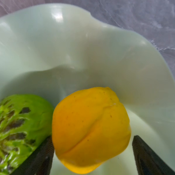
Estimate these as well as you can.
Operator: Which way must you shift to be aligned with the green fruit seen at (7, 133): left or right? Answer in a sentence.
Robot: It's left for the green fruit seen at (7, 133).
Operator: How would the gripper need to translate, in its own coordinates, for its tips to touch the yellow fruit seen at (89, 128)? A rough figure will do. Answer in a sentence.
Robot: 0 cm left, 3 cm up and 1 cm back to get there.
Operator: How far off is the green fruit seen at (7, 133) from whoever took this picture? A rough figure will do. Answer in a sentence.
Robot: I'd say 8 cm.
